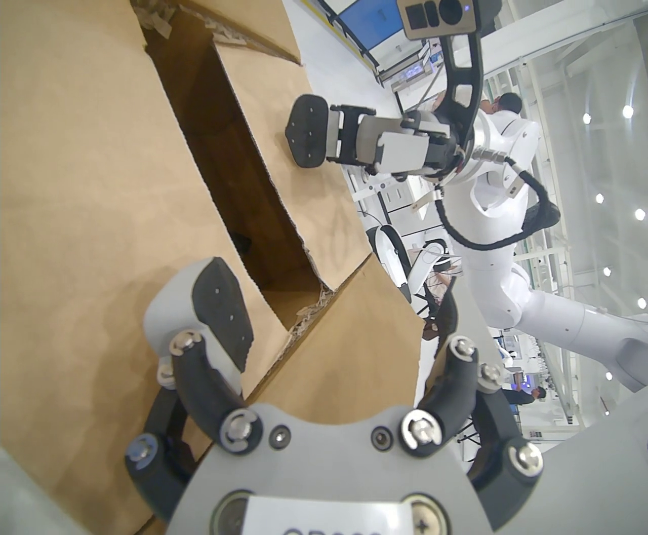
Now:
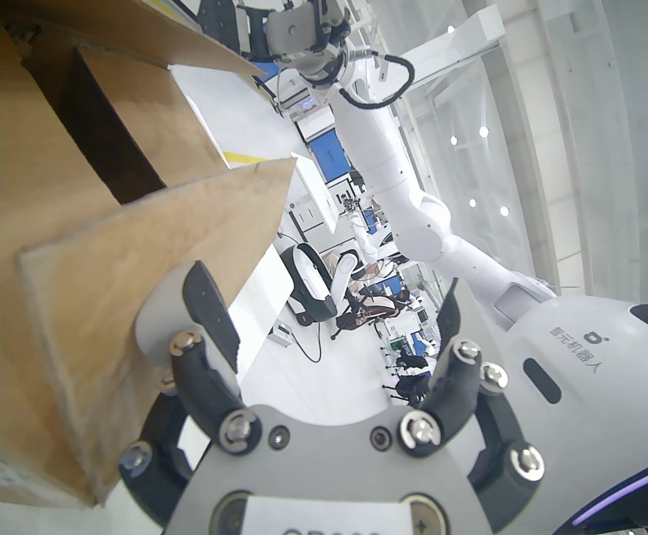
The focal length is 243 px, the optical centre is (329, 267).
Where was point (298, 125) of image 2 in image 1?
[398, 96]
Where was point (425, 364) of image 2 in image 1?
hidden
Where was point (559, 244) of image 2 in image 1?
out of view
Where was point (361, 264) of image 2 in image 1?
[447, 256]
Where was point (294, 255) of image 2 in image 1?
[376, 236]
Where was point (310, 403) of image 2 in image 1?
hidden
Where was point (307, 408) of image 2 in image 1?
hidden
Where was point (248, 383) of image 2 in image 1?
hidden
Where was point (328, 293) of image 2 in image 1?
[405, 280]
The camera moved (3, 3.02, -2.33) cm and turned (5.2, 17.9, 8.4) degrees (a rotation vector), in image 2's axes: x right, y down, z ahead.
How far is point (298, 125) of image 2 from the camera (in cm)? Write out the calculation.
Match in image 1: (398, 96)
Lens distortion: small
Corrected for the turn = (398, 96) rotated by (-5.2, -17.9, -8.4) degrees = (297, 128)
Disparity in y = 128 − 125 = 3 px, too small to triangulate
Depth by eye ≈ 678.9 cm
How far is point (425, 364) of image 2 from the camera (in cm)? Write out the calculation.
Match in image 1: hidden, so can't triangulate
Depth by eye ≈ 519.2 cm
